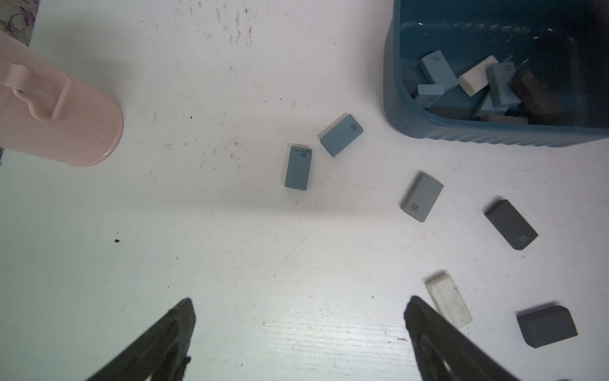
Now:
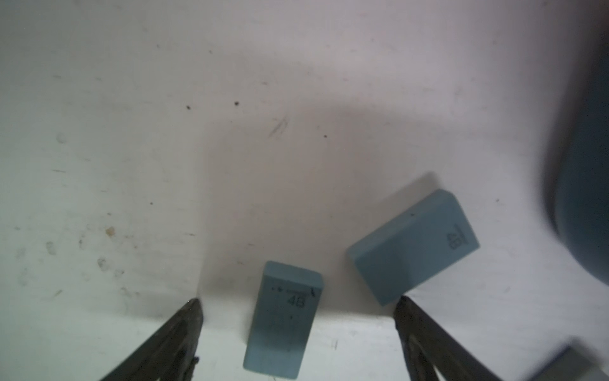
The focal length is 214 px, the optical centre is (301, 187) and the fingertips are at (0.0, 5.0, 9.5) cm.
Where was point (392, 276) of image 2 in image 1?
[333, 143]
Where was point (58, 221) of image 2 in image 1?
[219, 141]
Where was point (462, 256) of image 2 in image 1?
[357, 132]
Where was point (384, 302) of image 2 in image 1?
[333, 155]
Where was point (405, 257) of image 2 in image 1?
[337, 136]
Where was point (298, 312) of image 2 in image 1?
[304, 159]
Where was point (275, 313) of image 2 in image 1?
[295, 160]
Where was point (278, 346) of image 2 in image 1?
[297, 174]
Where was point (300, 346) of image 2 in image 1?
[306, 173]
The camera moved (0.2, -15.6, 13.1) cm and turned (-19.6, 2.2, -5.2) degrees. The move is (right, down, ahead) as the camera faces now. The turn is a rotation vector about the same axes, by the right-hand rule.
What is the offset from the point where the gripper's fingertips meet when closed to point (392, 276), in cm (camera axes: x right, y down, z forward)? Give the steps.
Same point in image 1: (333, 143)
Lens distortion: small
With the camera's turn undone = (333, 143) rotated by (19.6, -2.2, 5.2) degrees = (337, 61)
Disparity in y = 61 - 276 = -215 px
Pixels from centre = 61 - 187 = -126 px
Depth = (focal length × move down - pixels from centre × move ahead) / disparity = (214 × (-15.6) - (-126) × 13.1) / (-215) = (-3338.4 - (-1650.6)) / (-215) = -1687.8 / (-215) = 7.9 cm
Right of the camera ≈ 3.3 cm
Down from the camera ≈ 3.0 cm
Offset = (right, down, depth) - fingertips = (3.3, 3.0, 7.9) - (0.0, 5.0, 9.5) = (3.3, -2.0, -1.6) cm
If I closed now, would that point be between the fingertips? no
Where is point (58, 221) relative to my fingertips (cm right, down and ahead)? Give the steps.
Same point in image 1: (219, 141)
Lens distortion: small
With the camera's turn undone = (219, 141) rotated by (19.6, -2.2, 5.2) degrees = (204, 43)
Disparity in y = 43 - 221 = -178 px
Pixels from centre = 43 - 187 = -144 px
Depth = (focal length × move down - pixels from centre × move ahead) / disparity = (214 × (-15.6) - (-144) × 13.1) / (-178) = (-3338.4 - (-1886.4)) / (-178) = -1452 / (-178) = 8.2 cm
Right of the camera = (x - centre x) × depth / focal length = (58 - 301) × 8.2 / 214 = -9.3 cm
Down from the camera = (y - centre y) × depth / focal length = (221 - 187) × 8.2 / 214 = 1.3 cm
Offset = (right, down, depth) - fingertips = (-9.3, 1.3, 8.2) - (0.0, 5.0, 9.5) = (-9.3, -3.7, -1.3) cm
If I closed now, would that point be between the fingertips? no
